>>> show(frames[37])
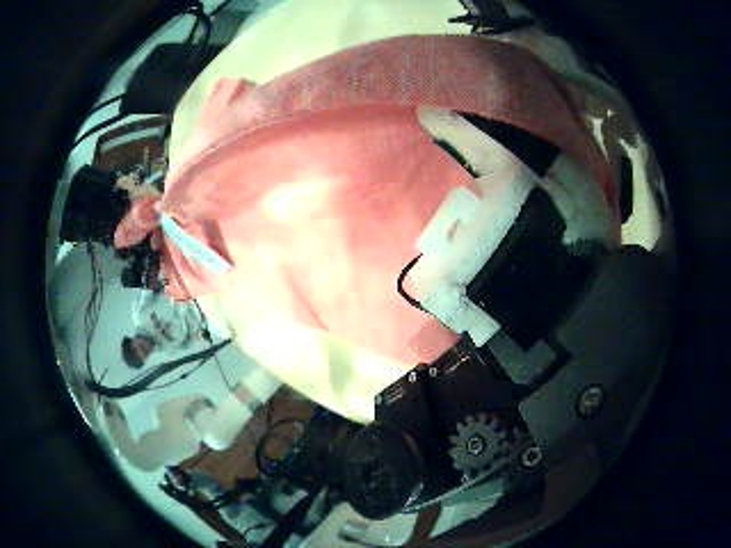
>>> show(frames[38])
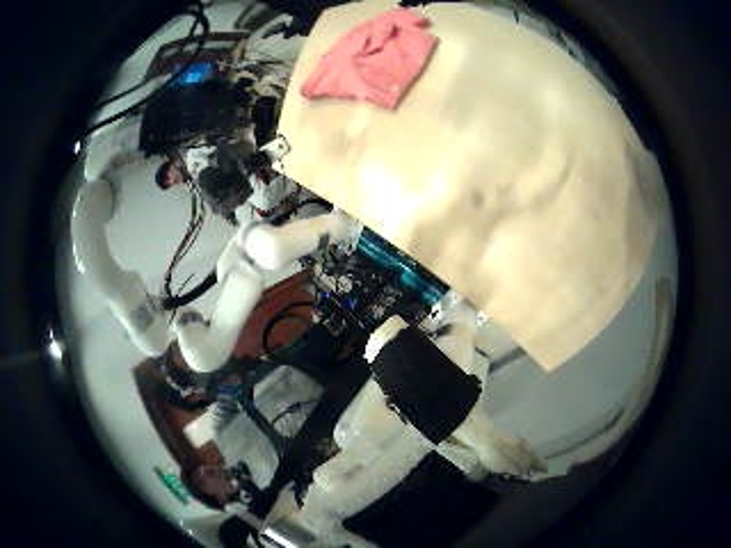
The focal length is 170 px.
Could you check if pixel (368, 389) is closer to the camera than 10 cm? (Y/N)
N
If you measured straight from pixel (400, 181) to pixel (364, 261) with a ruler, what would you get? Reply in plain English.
Looks like 30.3 cm.
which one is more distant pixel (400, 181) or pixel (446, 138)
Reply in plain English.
pixel (400, 181)
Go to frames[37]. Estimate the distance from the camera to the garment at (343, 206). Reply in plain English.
Looks like 13.3 cm.
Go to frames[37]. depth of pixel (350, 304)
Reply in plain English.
It's 17.1 cm away.
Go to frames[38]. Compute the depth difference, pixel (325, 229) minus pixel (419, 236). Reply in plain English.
I'd say 6.4 cm.
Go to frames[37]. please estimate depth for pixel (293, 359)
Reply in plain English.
28.4 cm from the camera.
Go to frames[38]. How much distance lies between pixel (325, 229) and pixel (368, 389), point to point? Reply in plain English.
They're about 39.3 cm apart.
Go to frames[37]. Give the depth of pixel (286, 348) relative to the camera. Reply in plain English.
Somewhere near 27.7 cm.
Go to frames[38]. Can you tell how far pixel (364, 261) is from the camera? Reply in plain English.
Roughly 60.4 cm from the viewpoint.
